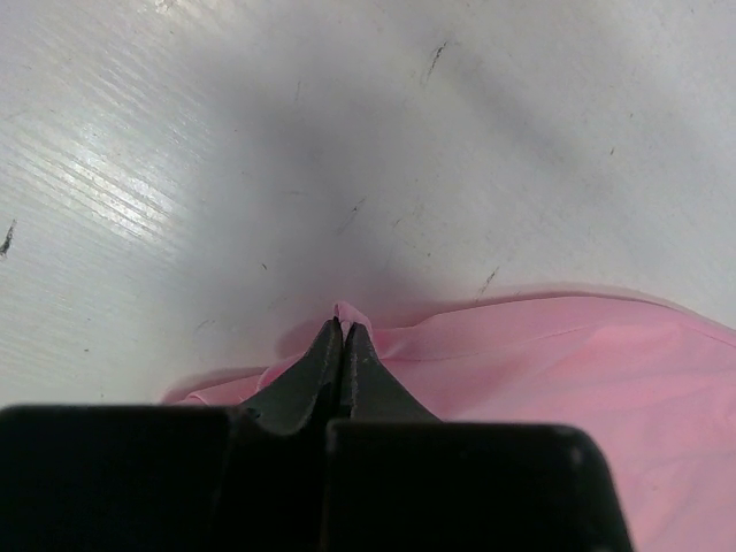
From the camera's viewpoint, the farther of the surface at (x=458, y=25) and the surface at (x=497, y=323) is the surface at (x=497, y=323).
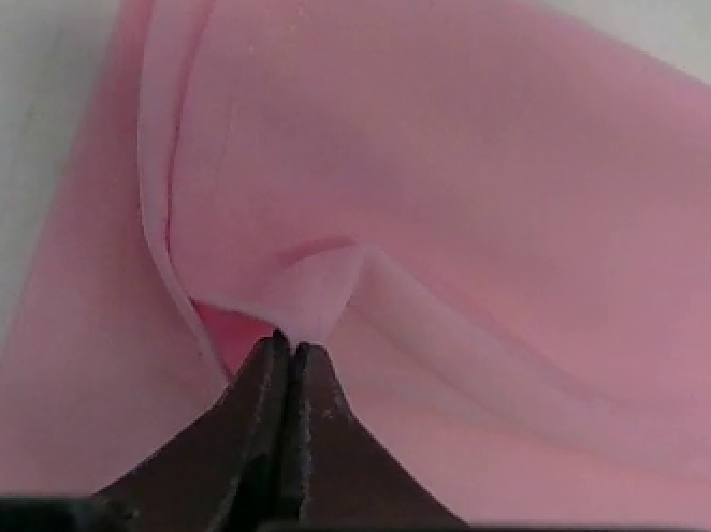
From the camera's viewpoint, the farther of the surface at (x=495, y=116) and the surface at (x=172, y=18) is the surface at (x=495, y=116).
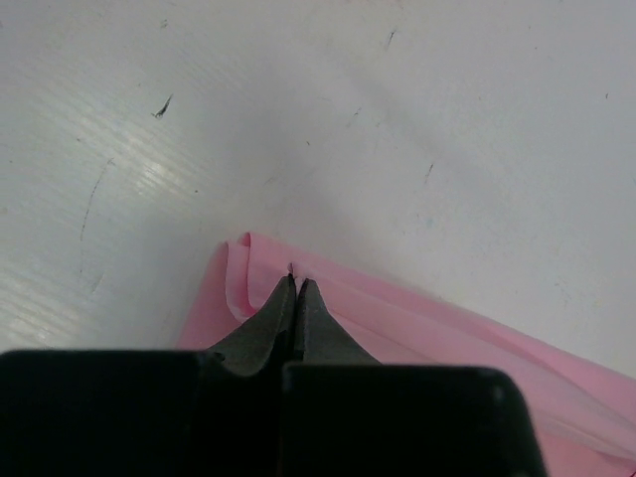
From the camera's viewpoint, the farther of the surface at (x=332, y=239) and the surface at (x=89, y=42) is the surface at (x=332, y=239).
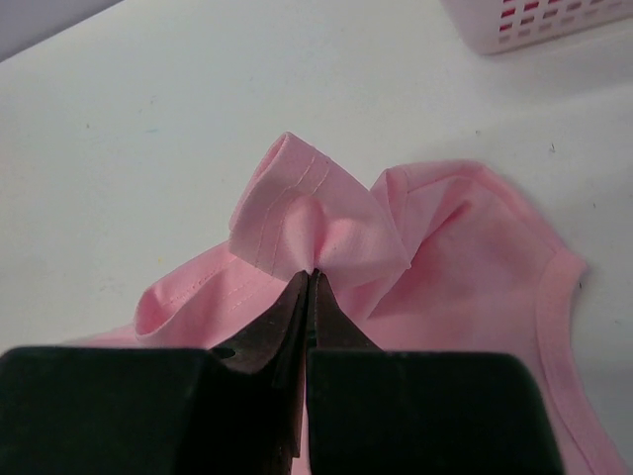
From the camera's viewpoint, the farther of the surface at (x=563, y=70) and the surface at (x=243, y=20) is the surface at (x=243, y=20).
